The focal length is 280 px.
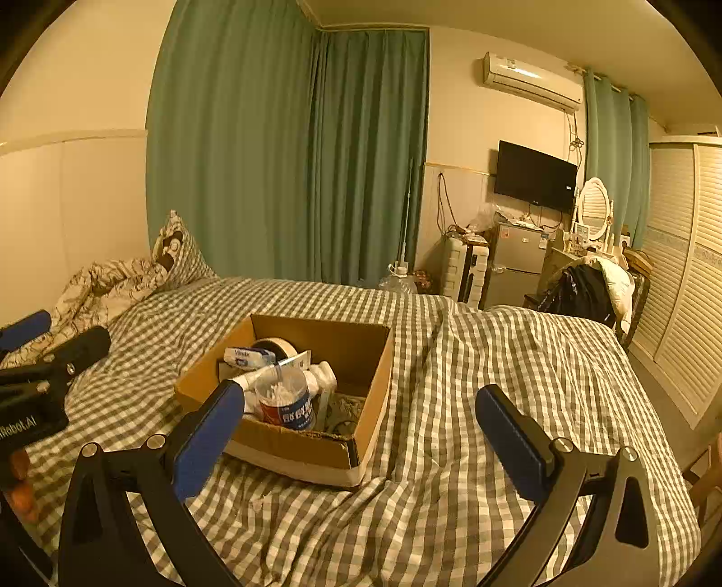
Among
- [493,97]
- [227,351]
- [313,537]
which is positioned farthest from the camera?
[493,97]

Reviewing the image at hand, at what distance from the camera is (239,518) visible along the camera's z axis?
22.0 centimetres

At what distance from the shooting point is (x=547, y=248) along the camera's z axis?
178.9cm

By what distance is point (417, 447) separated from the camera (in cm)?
30.2

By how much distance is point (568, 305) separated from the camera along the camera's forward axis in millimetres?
1075

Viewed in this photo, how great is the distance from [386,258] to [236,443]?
224.4cm

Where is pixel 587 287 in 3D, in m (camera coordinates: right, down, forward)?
(1.062, -0.072, 0.981)

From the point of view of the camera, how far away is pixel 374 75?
1785 mm

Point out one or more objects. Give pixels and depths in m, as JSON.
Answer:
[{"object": "box floor", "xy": [348, 404], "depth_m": 0.372}]

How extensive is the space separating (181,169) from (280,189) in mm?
923

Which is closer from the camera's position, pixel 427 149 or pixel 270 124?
pixel 270 124

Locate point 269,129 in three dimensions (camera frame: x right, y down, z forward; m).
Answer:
(-0.562, -1.065, 1.405)

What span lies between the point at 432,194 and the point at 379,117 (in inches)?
31.06

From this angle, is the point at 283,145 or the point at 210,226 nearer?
the point at 210,226

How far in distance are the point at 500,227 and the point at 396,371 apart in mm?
1650

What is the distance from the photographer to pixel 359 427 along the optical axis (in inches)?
8.86

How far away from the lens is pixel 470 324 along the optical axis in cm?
49.0

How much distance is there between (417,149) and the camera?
6.482 ft
